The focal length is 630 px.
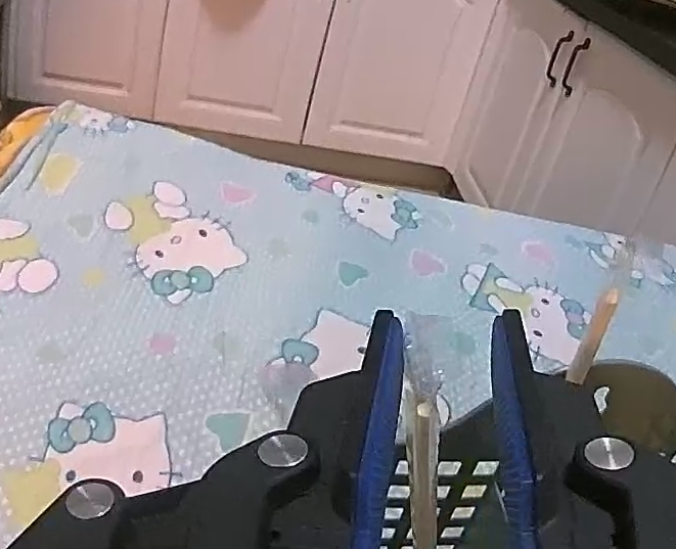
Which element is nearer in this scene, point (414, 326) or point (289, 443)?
point (289, 443)

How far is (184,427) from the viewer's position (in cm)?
33.0

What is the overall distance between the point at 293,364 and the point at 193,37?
127.1 cm

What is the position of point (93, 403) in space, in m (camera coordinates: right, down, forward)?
(-0.136, 0.073, 0.326)

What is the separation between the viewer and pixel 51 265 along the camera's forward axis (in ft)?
1.316

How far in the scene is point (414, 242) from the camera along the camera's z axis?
524mm

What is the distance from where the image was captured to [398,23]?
1.460 metres

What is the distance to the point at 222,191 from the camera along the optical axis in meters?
0.521

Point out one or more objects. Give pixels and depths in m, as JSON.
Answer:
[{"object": "patterned cloth", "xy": [89, 307], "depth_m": 0.382}]

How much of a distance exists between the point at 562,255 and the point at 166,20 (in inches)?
47.59

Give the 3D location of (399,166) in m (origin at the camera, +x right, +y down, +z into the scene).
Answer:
(0.169, -0.301, 1.729)

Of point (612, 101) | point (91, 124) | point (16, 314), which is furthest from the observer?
point (612, 101)

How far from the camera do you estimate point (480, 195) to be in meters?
1.518

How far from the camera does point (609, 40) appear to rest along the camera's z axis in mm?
991

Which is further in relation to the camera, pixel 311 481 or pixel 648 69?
pixel 648 69

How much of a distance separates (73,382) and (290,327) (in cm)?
14.7

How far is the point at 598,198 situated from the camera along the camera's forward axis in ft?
3.335

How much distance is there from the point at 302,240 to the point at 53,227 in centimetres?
19.3
